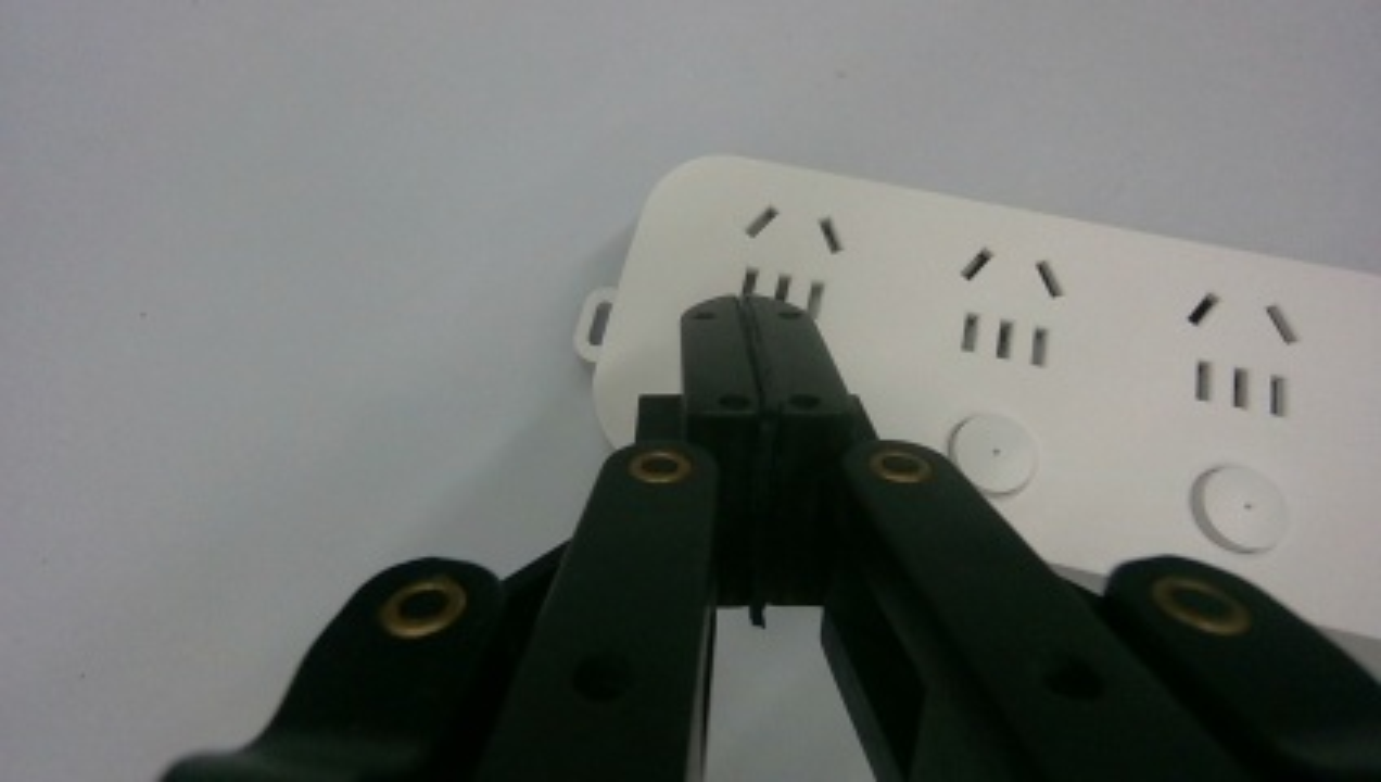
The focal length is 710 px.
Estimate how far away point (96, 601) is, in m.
0.154
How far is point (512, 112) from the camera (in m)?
0.188
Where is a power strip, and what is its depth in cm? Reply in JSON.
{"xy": [1135, 373], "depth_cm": 12.8}
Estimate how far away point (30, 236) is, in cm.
18.4
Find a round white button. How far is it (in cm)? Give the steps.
Position in the image: (991, 444)
Edges: (964, 422), (1027, 484)
Size in pixels = √((1027 − 964)² + (484 − 422)²) = 88 px
Real size ≈ 1.5 cm
Distance from the camera = focal length × real size / size in pixels = 710 × 1.5 / 88 = 12.1 cm
